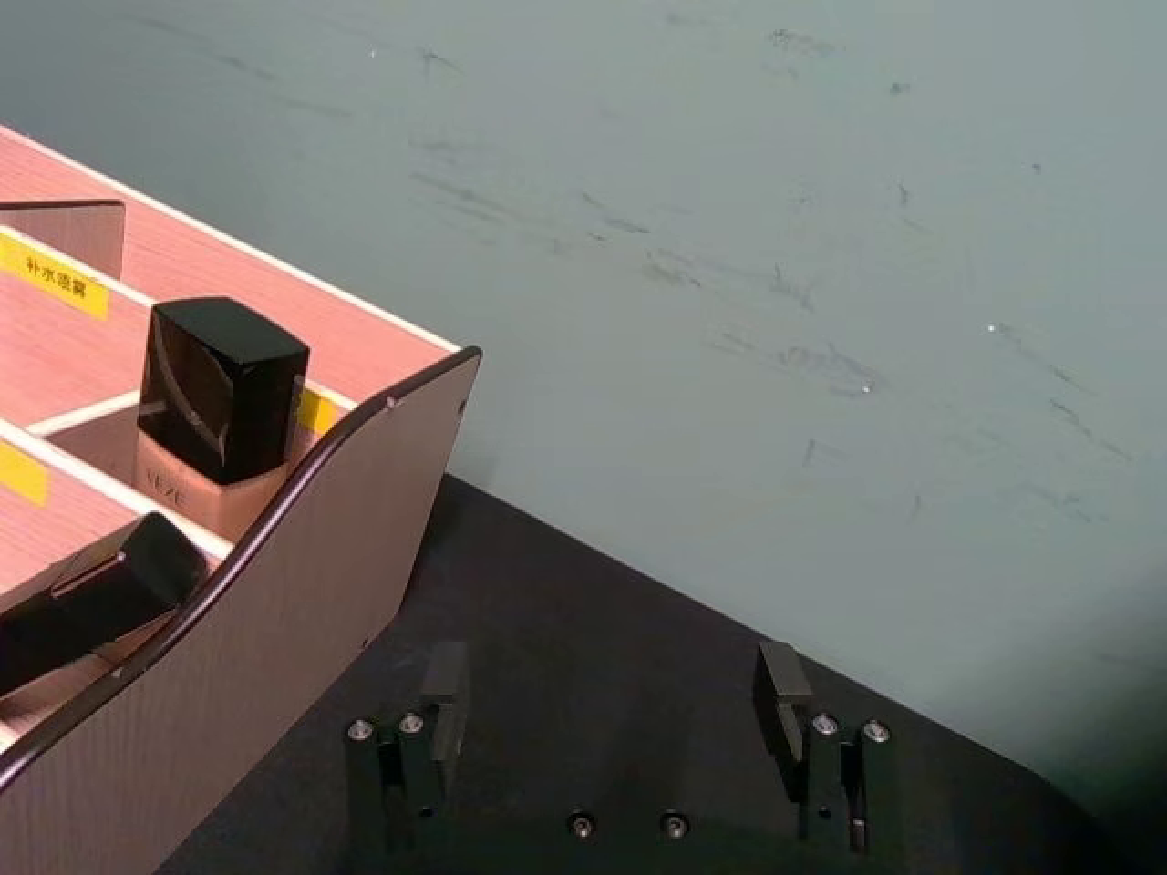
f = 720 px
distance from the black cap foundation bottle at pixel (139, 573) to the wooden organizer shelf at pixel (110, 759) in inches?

1.6 inches.

